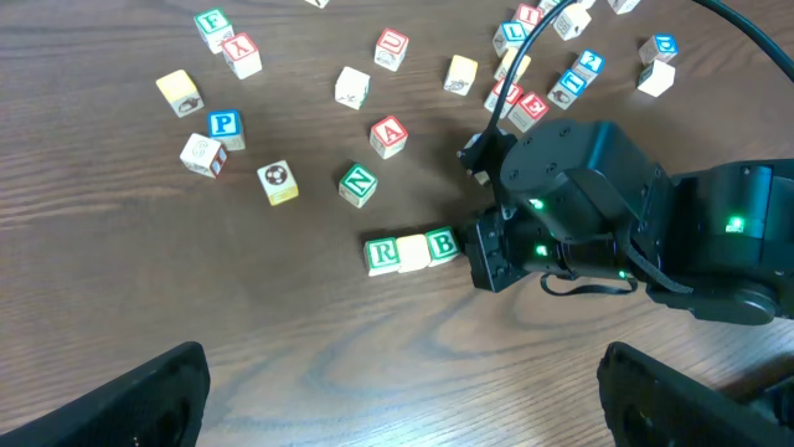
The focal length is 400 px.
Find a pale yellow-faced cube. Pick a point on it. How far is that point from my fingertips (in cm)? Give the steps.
Where the fingertips would meet: pixel (395, 366), depth ≈ 9.5 cm
Pale yellow-faced cube: pixel (462, 73), depth ≈ 47.3 cm
Ahead = object depth - fingertip depth = 47.3 - 9.5 = 37.8 cm
Right of the fingertips ≈ 7.4 cm
Down from the fingertips ≈ -21.0 cm
Total distance = √(ahead² + right² + down²) = √(37.8² + 7.4² + (-21.0)²) = 43.9 cm
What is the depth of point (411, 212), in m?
0.443
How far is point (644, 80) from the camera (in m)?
0.541
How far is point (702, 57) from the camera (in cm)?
59.6
